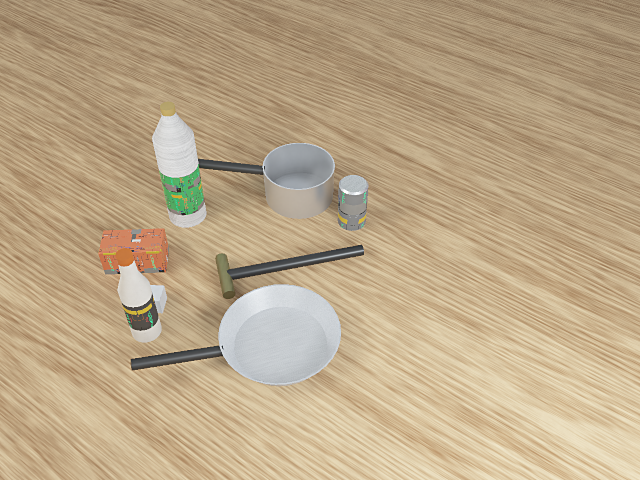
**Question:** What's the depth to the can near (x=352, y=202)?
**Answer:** Roughly 1.52 m

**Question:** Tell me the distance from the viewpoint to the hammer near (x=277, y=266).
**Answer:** Roughly 1.48 m

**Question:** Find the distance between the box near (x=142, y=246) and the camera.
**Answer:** Roughly 1.46 m

